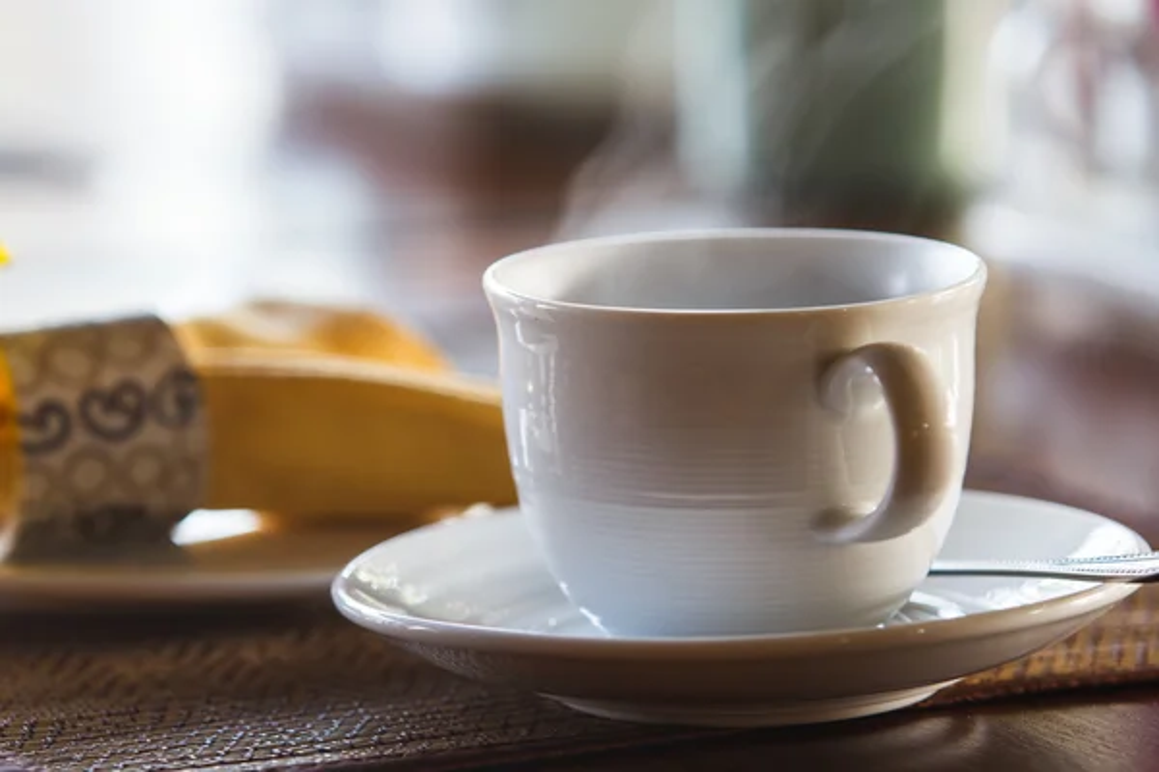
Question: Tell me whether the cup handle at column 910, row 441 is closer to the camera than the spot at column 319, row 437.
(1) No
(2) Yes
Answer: 2

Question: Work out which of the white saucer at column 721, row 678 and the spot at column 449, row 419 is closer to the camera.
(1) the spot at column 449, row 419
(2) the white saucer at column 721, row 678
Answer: 2

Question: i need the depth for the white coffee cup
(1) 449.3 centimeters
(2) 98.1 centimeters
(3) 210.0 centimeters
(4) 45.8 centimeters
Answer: 4

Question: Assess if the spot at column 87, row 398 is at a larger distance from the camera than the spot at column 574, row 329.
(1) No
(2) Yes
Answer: 2

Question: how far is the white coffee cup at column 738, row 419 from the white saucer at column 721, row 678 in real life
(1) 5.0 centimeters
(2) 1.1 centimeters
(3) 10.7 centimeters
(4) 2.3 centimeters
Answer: 1

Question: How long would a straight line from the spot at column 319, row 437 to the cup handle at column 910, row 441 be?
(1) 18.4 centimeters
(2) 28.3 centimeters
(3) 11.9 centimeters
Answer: 1

